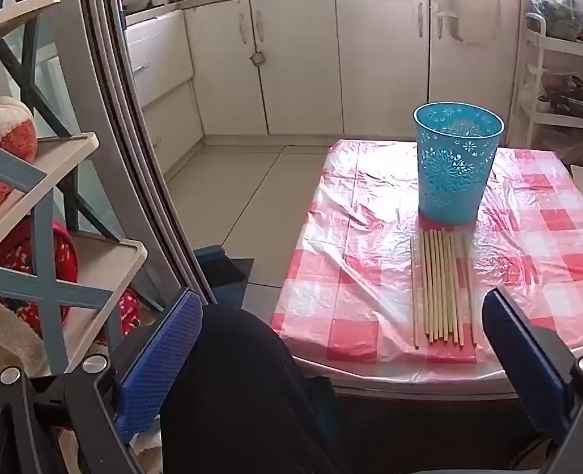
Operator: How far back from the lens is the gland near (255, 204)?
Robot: not in the image
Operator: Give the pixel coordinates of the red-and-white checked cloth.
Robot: (558, 255)
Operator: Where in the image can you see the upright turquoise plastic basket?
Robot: (457, 162)
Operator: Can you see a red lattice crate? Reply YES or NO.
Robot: NO
